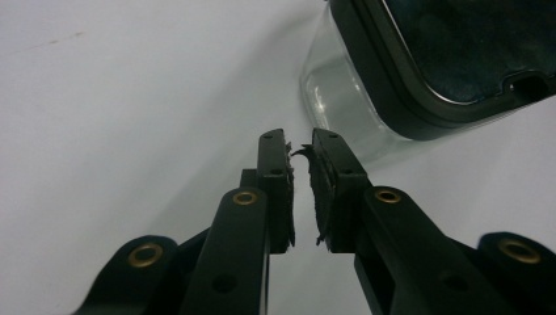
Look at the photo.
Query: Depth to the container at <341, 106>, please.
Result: About 6.9 inches from the camera.
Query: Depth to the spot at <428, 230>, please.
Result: About 2.5 inches from the camera.
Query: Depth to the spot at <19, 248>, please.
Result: About 5.3 inches from the camera.
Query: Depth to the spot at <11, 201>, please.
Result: About 5.5 inches from the camera.
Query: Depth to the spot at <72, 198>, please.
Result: About 5.7 inches from the camera.
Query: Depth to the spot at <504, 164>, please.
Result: About 7.1 inches from the camera.
